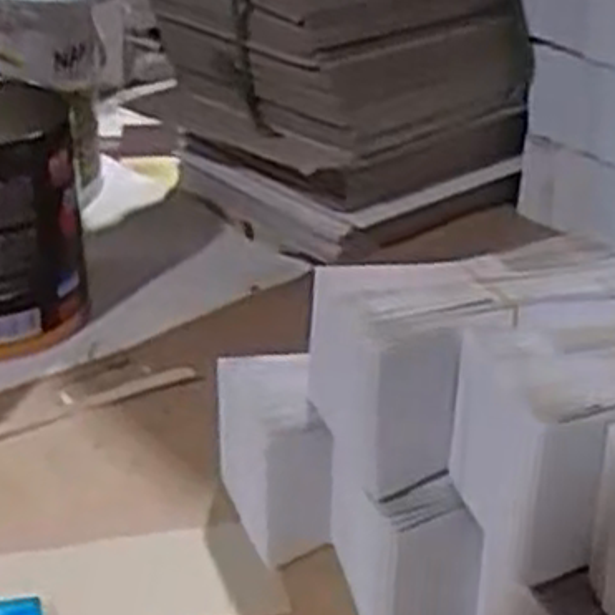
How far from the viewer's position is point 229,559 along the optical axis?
2.033 ft

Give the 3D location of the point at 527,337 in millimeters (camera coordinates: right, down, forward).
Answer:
(97, 13, 517)

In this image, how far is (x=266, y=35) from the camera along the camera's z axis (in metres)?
0.891

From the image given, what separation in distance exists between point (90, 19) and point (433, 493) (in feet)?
2.141

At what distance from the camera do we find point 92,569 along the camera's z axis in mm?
606

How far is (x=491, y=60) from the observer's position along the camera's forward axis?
937 mm

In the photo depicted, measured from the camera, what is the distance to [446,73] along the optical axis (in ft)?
3.033

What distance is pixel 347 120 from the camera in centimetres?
87.3

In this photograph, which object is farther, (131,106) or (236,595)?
(131,106)

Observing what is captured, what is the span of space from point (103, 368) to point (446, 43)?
0.364 m

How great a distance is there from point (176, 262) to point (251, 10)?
0.207 meters

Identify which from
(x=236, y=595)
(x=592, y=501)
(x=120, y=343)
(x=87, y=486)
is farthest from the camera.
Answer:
(x=120, y=343)

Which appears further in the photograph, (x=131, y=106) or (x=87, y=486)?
(x=131, y=106)

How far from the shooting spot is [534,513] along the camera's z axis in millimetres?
497

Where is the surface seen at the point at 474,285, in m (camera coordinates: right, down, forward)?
(0.082, -0.011, 0.569)

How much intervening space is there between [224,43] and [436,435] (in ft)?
1.642

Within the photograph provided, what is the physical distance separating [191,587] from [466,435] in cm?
17.5

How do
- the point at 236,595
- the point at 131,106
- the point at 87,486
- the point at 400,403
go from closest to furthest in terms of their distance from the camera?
the point at 400,403, the point at 236,595, the point at 87,486, the point at 131,106

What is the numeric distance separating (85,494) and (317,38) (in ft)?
1.221

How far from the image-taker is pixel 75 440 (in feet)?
2.341

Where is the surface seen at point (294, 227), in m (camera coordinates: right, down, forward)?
(-0.011, -0.066, 0.967)

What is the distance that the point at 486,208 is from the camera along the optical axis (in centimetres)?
99.6

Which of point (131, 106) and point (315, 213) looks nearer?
point (315, 213)
